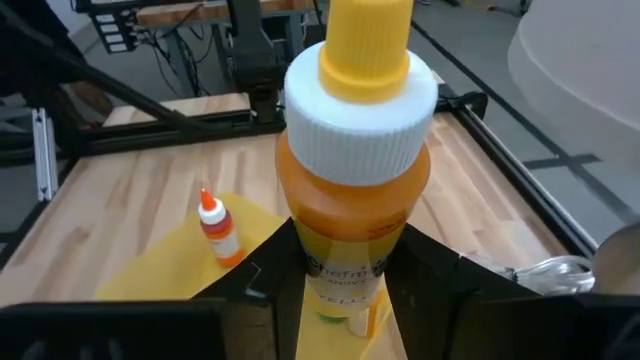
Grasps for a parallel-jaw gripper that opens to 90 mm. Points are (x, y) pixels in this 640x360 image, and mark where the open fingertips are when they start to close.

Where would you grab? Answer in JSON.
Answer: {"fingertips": [[191, 223], [234, 206]]}

